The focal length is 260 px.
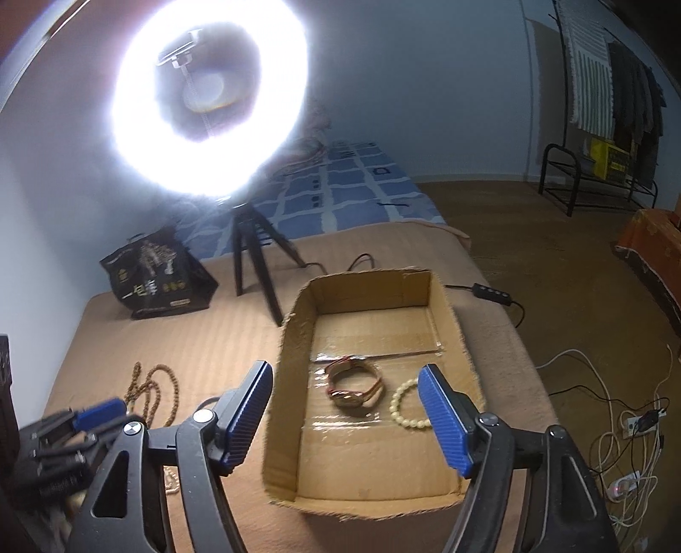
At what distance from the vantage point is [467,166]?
4.822ft

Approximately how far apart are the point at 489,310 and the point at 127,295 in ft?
2.19

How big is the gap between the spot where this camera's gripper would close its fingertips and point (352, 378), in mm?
166

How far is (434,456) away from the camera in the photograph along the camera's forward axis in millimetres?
203

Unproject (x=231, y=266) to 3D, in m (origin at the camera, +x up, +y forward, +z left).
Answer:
(0.061, 0.509, 0.232)

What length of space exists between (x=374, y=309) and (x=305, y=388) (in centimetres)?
14.1

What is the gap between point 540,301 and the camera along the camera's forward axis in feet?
2.35

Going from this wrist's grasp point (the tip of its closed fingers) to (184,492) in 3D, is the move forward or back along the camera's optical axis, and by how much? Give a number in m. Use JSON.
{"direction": "back", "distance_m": 0.086}

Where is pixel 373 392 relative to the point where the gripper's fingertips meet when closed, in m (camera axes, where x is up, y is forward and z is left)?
(-0.063, 0.126, -0.030)

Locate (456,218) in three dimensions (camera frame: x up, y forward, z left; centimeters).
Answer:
(37.9, 116.3, -55.5)

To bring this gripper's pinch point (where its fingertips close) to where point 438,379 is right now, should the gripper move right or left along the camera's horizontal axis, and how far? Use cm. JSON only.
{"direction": "right", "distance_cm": 3.9}

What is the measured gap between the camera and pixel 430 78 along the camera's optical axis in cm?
107.8

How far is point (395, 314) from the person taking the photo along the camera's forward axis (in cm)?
34.2

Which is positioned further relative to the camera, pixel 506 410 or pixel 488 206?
pixel 488 206

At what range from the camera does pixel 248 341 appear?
1.174ft

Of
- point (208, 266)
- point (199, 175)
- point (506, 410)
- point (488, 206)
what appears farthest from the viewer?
point (488, 206)

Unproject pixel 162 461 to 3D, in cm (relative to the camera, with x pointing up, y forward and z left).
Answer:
(-5.7, 6.1, 6.2)

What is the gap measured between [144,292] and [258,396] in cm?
48.5

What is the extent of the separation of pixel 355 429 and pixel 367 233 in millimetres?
379

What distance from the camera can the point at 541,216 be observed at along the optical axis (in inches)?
43.47

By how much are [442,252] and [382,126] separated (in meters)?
1.27

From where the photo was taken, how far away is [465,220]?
1.14 metres

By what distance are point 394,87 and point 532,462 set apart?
1675mm

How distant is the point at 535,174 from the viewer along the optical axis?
1426 mm

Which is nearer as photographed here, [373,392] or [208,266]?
[373,392]

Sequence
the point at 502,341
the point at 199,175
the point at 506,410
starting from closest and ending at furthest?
the point at 506,410
the point at 199,175
the point at 502,341

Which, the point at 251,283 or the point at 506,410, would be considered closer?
the point at 506,410
